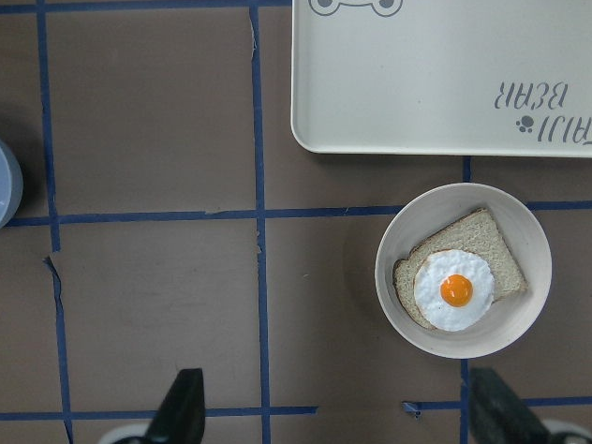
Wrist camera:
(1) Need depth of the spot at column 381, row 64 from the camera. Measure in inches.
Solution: About 19.3 in from the camera.
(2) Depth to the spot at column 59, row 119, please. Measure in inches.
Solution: The depth is 19.5 in.
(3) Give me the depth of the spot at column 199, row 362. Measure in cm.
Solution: The spot at column 199, row 362 sits about 51.5 cm away.
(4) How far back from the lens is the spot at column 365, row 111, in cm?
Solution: It's 49.2 cm away.
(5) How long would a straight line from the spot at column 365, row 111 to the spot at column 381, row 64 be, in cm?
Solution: Approximately 5.6 cm.
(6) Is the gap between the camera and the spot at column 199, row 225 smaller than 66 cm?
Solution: Yes
